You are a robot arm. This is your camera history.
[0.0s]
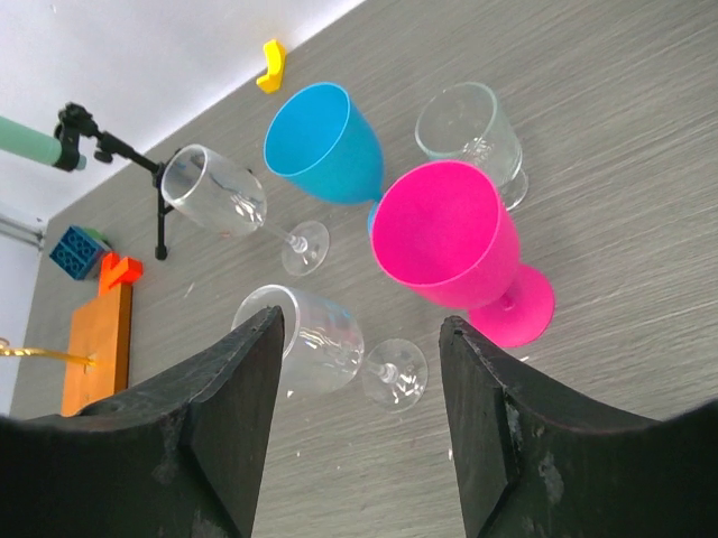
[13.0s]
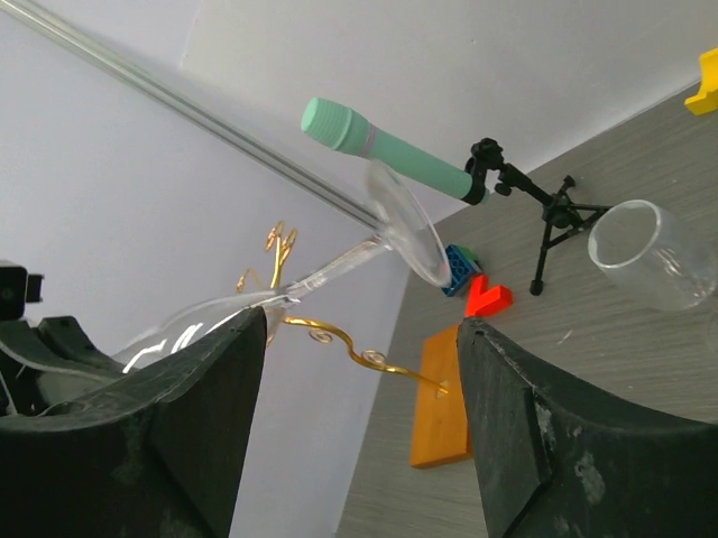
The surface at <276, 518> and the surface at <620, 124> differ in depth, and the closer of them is the surface at <620, 124>.
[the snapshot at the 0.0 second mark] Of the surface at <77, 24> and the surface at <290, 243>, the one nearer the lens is the surface at <290, 243>.
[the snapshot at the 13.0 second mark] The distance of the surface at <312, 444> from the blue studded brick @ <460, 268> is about 0.441 meters.
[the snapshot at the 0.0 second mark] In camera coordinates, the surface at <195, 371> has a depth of 0.097 meters.
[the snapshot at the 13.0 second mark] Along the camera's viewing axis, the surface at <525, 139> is 0.798 meters out.
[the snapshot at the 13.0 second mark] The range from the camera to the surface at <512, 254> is 0.764 meters.
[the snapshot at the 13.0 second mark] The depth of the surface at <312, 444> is 0.925 meters.
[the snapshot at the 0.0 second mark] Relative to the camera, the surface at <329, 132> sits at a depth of 0.431 meters.
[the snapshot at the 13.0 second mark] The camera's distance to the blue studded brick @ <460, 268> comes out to 0.798 meters.
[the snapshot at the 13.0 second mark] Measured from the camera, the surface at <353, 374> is 1.009 meters away.
